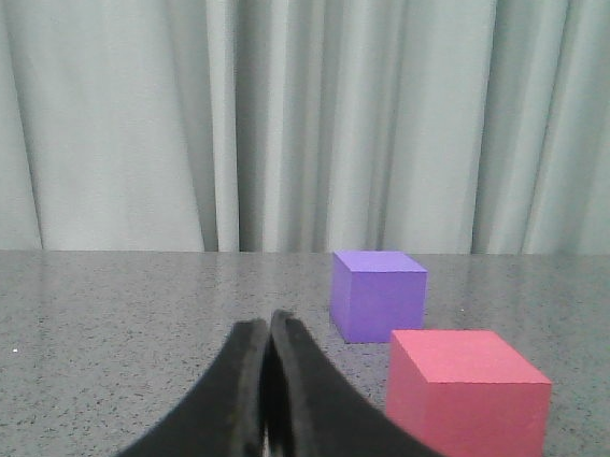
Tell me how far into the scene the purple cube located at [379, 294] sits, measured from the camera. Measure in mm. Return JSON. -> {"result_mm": 411}
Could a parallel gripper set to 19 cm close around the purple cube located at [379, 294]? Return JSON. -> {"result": true}
